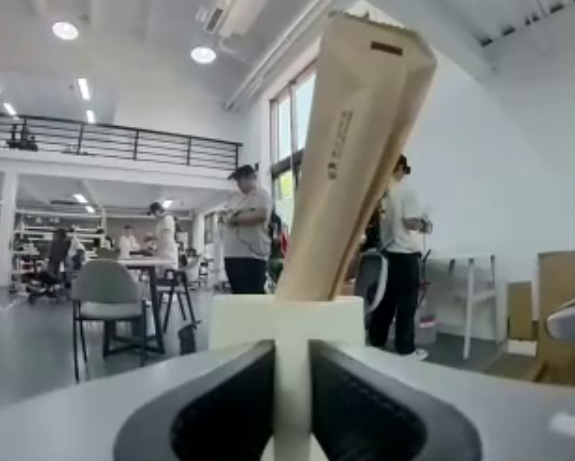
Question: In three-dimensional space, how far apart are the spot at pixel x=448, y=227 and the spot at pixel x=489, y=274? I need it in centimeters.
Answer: 62.6

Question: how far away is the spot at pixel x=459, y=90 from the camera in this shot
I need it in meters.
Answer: 2.363

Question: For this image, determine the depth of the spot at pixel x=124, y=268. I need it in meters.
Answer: 1.620

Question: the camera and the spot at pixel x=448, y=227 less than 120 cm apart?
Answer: no

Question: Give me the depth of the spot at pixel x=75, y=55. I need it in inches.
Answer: 195.5

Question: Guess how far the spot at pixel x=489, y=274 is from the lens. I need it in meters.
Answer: 2.167

